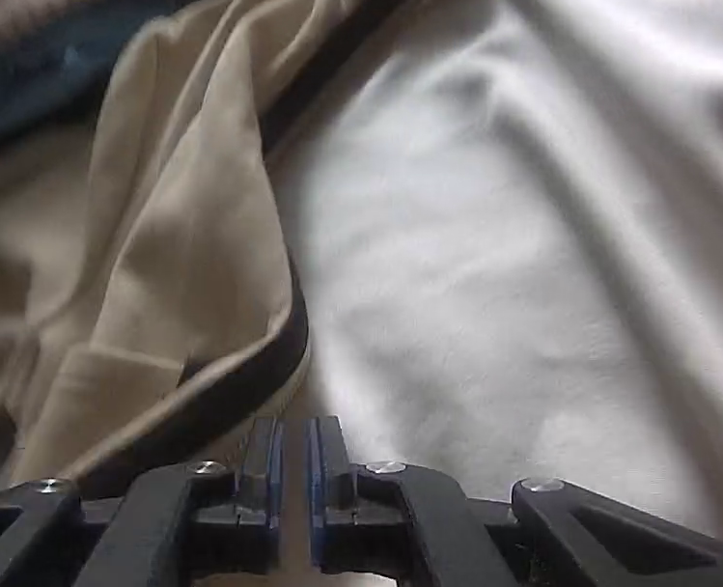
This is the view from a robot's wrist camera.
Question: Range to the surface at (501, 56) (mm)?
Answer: 251 mm.

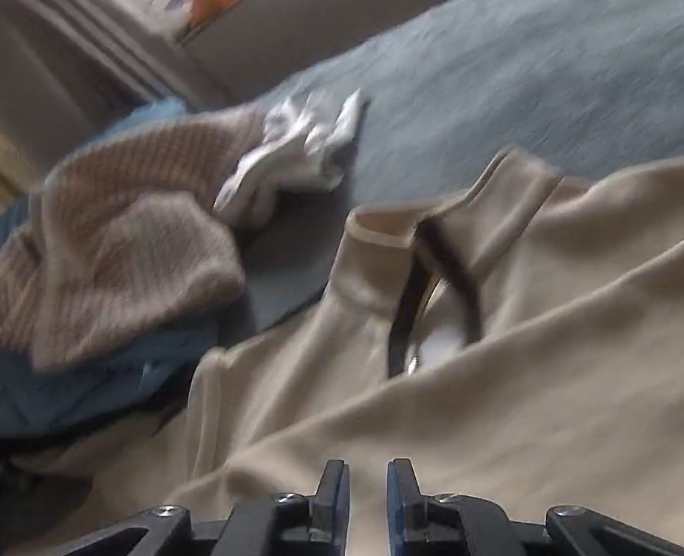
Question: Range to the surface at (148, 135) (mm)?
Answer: 661 mm.

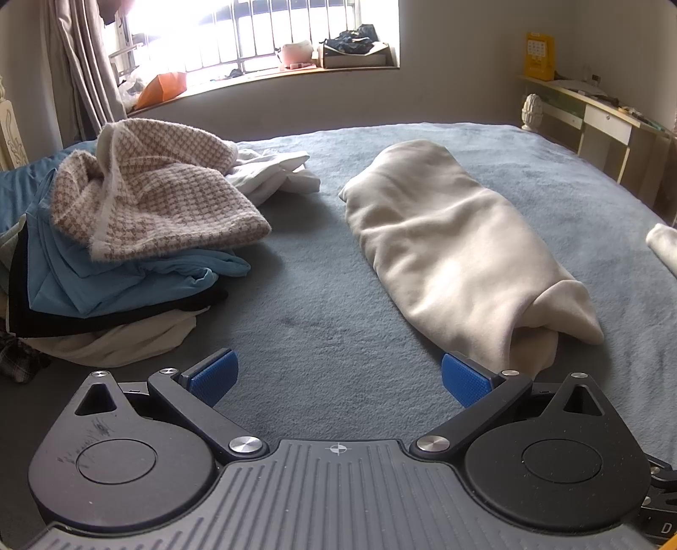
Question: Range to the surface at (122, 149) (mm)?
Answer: 369 mm.

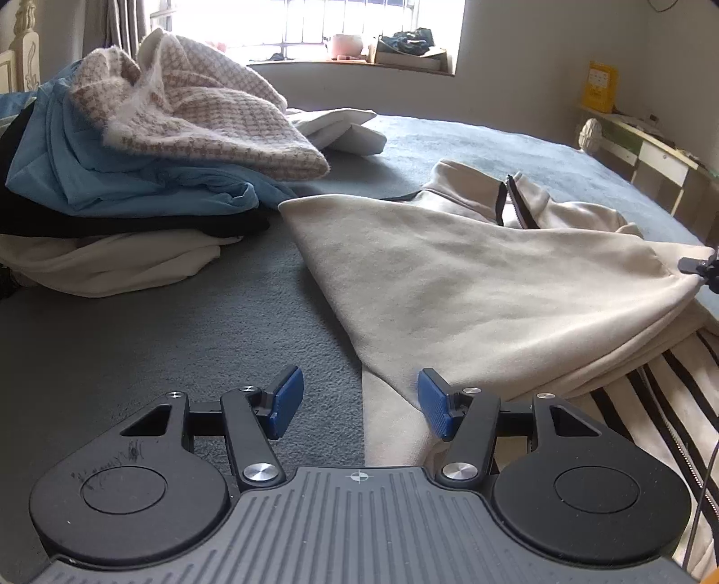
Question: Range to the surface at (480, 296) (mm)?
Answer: 214 mm.

